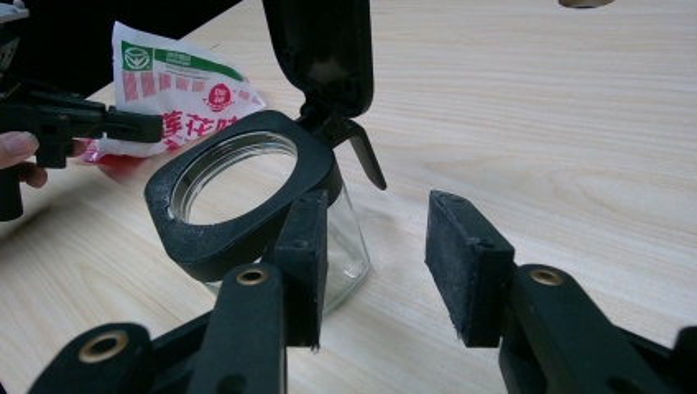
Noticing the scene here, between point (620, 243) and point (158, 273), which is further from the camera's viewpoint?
point (158, 273)

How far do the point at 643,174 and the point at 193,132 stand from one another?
33.4 centimetres

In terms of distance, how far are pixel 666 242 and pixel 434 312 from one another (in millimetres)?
117

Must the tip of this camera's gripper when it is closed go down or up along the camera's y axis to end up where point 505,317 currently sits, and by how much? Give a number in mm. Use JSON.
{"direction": "down", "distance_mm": 19}

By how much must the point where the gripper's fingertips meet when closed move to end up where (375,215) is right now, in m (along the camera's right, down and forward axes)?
(0.009, 0.006, 0.113)

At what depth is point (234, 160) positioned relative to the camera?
17.9 centimetres

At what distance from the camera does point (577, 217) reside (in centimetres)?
19.1

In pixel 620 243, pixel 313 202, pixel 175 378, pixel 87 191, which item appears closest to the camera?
pixel 175 378

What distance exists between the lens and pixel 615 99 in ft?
0.808

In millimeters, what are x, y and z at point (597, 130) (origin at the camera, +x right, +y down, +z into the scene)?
(162, -43, 231)

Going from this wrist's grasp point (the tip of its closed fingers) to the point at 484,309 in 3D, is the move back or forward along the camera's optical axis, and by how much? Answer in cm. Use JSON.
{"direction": "back", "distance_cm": 3.6}

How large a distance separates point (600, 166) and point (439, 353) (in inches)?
5.87

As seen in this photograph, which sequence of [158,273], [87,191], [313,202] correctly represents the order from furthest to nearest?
[87,191]
[158,273]
[313,202]

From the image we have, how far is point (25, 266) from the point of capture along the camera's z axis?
0.897ft

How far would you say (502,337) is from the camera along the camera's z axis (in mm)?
75

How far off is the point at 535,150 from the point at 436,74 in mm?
127

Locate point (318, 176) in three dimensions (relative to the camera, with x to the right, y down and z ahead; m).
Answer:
(-0.011, -0.008, 0.136)

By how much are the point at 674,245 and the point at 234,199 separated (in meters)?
0.262

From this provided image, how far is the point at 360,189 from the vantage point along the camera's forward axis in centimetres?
24.4

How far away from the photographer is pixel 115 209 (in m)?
0.297

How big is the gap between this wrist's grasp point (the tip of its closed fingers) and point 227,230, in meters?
0.054

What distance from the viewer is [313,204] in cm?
9.2

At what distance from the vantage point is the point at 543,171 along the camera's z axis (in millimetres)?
218

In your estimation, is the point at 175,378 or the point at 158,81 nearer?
the point at 175,378

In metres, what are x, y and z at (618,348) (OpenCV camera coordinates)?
(0.039, 0.022, 0.051)

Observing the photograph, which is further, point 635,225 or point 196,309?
point 196,309

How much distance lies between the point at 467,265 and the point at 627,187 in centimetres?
17.8
